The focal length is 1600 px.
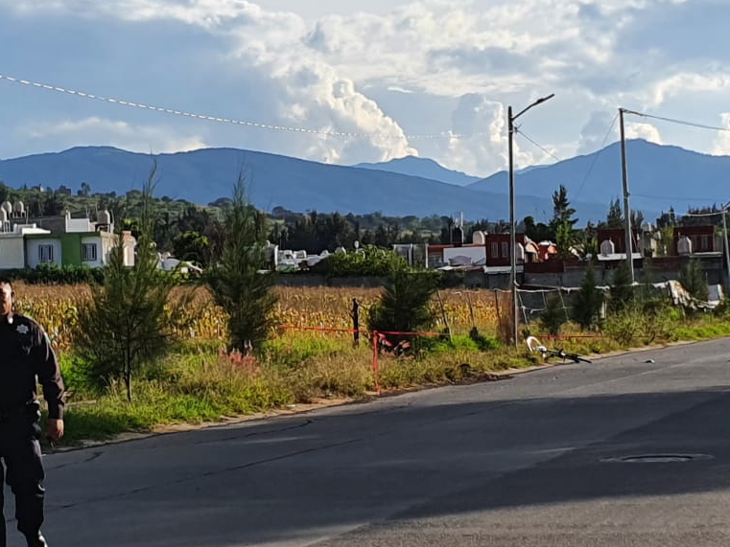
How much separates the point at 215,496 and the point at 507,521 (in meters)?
3.05

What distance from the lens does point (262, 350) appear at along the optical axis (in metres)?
30.4

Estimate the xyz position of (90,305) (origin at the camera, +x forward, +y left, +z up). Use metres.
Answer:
(25.43, 4.36, -0.51)

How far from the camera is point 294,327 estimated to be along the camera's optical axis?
39829 mm

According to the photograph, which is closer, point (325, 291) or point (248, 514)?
point (248, 514)

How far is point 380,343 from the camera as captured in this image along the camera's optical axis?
115 feet

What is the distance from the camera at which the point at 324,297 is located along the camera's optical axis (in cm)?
5104

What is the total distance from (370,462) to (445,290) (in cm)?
4745

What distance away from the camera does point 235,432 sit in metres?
21.3

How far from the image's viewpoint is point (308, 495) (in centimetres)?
1372

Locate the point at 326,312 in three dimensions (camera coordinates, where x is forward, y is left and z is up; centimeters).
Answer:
(4586, 110, -114)

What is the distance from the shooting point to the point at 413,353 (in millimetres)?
35662

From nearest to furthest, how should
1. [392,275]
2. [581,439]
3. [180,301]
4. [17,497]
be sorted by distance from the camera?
[17,497] → [581,439] → [180,301] → [392,275]

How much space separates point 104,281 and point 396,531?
1453cm

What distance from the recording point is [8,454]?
1012cm

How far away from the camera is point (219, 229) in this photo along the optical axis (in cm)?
3277

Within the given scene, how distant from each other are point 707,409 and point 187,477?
9.58m

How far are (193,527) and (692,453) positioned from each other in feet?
21.8

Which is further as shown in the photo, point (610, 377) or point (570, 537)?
point (610, 377)

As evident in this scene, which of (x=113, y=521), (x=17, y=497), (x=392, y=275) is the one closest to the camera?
(x=17, y=497)

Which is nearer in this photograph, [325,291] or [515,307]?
[515,307]

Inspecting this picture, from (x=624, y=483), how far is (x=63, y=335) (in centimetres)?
1767

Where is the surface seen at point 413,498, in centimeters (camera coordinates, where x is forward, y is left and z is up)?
(1338, -41, -190)
